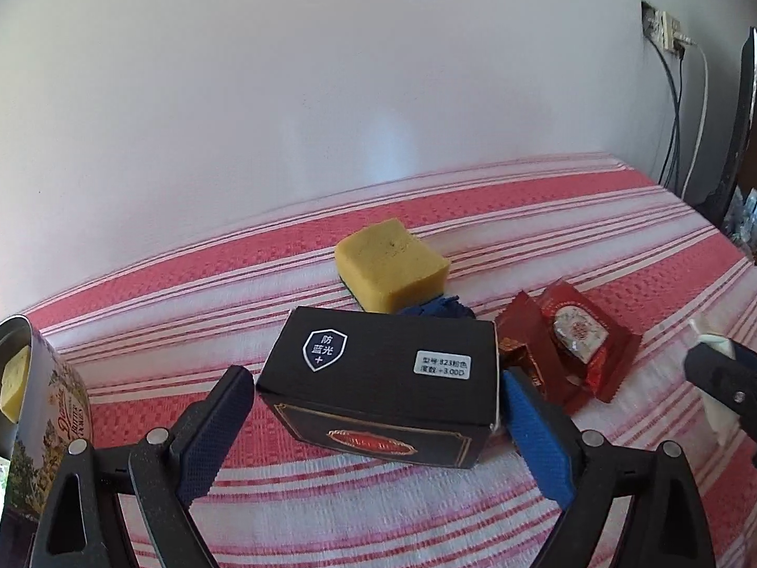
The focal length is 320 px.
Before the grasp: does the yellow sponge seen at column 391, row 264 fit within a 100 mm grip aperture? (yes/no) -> Yes.
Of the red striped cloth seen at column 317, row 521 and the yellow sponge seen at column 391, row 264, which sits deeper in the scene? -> The yellow sponge.
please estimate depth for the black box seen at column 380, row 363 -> 113 mm.
